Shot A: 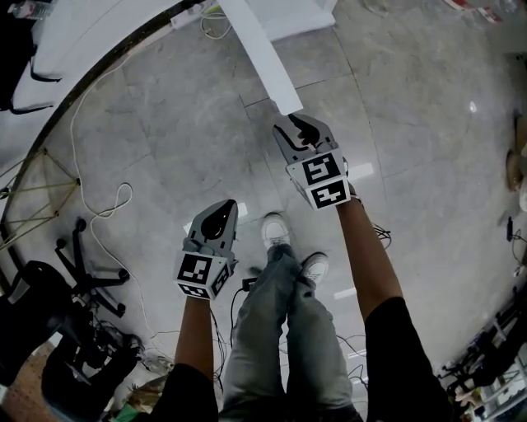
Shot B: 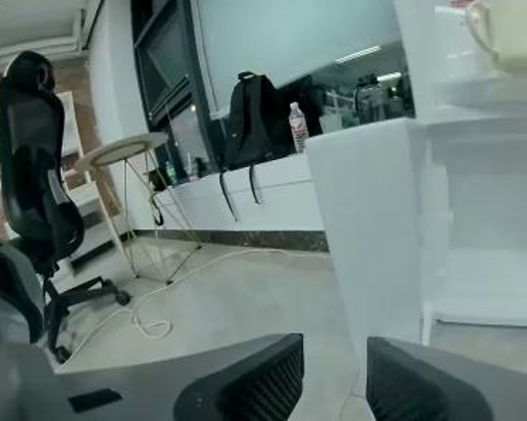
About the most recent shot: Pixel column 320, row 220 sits 0.767m from the camera.
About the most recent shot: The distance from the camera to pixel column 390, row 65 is 0.761m.
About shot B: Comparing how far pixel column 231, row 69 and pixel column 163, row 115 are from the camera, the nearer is pixel column 231, row 69.
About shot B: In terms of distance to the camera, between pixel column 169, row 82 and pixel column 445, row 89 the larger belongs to pixel column 169, row 82.
